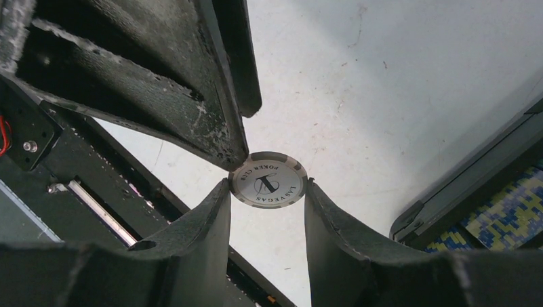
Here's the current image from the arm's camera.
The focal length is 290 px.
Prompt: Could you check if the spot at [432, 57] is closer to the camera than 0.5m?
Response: Yes

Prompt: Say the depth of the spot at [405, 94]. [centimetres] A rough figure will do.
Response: 27

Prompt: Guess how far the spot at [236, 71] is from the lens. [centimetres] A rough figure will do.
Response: 14

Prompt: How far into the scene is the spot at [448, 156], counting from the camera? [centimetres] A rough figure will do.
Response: 27

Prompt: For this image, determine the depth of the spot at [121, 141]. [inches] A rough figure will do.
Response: 13

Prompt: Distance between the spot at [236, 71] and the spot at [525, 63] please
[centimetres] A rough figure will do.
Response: 27

